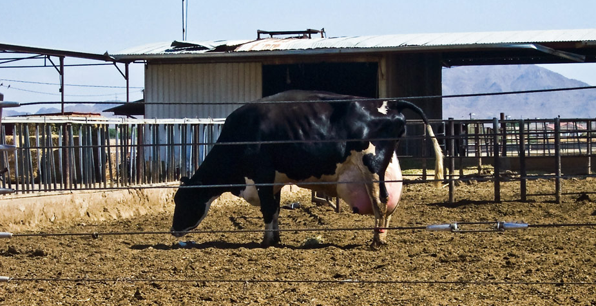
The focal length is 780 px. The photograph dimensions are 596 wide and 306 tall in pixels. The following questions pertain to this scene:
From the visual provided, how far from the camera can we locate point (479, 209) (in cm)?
1157

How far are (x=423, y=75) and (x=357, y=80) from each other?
1.86 metres

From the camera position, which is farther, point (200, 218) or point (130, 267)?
point (200, 218)

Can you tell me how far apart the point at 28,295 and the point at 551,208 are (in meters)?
7.86

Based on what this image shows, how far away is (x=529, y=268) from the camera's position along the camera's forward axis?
6993 millimetres

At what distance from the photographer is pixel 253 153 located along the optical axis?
910cm

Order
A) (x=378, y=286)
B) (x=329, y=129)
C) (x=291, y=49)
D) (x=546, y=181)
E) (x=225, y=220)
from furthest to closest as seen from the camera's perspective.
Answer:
(x=291, y=49) > (x=546, y=181) > (x=225, y=220) > (x=329, y=129) > (x=378, y=286)

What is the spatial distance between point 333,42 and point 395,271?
46.1 feet

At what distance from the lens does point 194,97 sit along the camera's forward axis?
69.7 feet

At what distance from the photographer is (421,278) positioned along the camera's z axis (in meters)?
6.69

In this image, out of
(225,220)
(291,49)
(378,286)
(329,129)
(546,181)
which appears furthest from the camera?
(291,49)

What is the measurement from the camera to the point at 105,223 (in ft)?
36.1

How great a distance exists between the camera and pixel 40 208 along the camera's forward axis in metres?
10.5

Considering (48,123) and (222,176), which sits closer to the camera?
(222,176)

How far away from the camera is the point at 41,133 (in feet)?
51.7

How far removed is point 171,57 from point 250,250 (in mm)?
13114

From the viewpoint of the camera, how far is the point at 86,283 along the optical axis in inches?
263

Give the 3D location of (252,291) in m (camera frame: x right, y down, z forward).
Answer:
(-0.36, 1.11, 6.24)

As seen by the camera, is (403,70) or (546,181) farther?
(403,70)

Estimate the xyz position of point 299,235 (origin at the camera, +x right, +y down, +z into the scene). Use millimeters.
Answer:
(24, 1016, 9622)

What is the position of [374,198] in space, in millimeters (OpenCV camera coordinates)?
(869, 519, 8855)

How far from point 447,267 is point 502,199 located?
19.5ft

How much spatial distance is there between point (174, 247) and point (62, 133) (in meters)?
3.85
